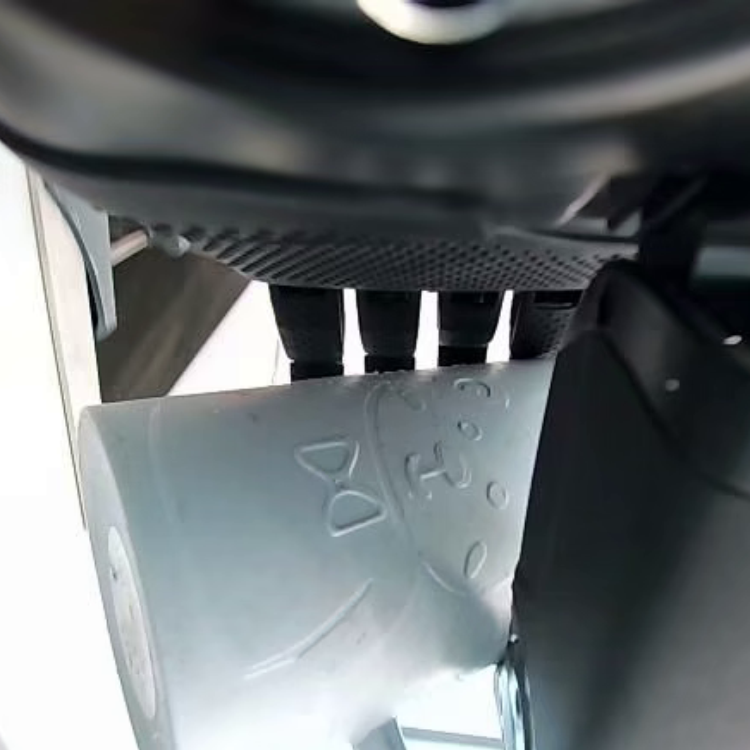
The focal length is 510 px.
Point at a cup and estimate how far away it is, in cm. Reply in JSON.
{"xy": [284, 618], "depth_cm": 7.9}
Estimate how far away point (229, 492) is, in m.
0.082
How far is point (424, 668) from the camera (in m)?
0.086
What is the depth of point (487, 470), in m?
0.099
